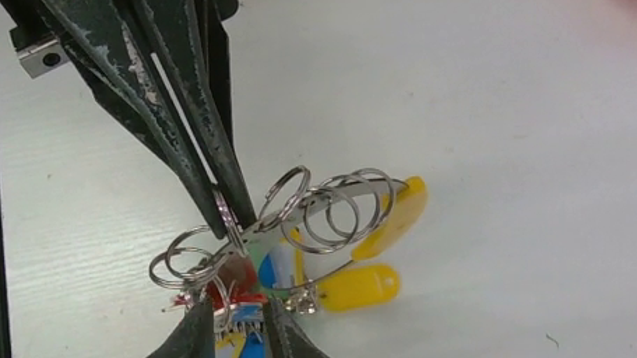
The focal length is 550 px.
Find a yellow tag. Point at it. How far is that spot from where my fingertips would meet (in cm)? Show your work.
Where the fingertips would meet: at (239, 312), depth ≈ 14.9 cm
Yellow tag: at (372, 284), depth ≈ 30.4 cm
Ahead = object depth − fingertip depth = 30.4 − 14.9 = 15.5 cm
Right of the fingertips ≈ 7.2 cm
Down from the fingertips ≈ 0.2 cm
Total distance = √(ahead² + right² + down²) = √(15.5² + 7.2² + 0.2²) = 17.1 cm
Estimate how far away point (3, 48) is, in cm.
36.9
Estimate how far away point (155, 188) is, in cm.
33.8
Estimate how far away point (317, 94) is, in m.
0.345
